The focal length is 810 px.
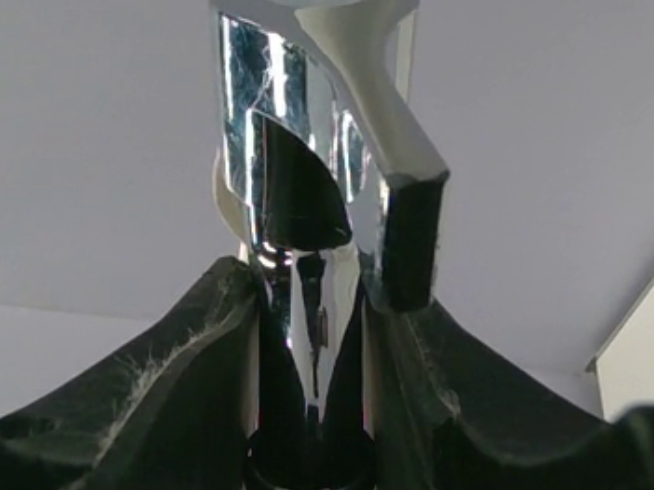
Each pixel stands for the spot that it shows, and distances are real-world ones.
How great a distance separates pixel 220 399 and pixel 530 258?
75.2 cm

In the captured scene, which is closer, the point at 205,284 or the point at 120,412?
the point at 120,412

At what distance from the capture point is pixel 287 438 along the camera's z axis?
119 mm

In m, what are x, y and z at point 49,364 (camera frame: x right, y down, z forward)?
(-0.312, 0.133, 0.915)

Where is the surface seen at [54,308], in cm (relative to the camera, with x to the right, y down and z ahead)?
(-31.5, 7.2, 93.9)

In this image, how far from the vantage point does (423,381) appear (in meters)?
0.091

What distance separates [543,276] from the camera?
84.9 centimetres

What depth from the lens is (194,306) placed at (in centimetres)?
11.8

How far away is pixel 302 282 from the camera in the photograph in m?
0.116

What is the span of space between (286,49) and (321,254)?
0.032 meters

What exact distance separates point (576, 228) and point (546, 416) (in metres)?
0.735

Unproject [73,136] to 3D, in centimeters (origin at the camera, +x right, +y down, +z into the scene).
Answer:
(-22.7, -9.7, 71.4)

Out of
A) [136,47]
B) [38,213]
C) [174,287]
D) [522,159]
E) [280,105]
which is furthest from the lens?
[174,287]

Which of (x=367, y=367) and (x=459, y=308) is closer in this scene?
(x=367, y=367)

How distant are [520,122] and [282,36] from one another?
60.2 cm

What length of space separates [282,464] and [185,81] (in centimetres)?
57.1

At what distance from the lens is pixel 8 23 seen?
0.616 m

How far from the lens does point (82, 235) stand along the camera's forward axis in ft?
2.712

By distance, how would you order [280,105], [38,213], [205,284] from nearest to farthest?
[280,105], [205,284], [38,213]

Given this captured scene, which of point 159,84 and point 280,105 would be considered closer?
point 280,105

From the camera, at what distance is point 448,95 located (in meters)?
0.650

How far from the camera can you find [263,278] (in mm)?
120
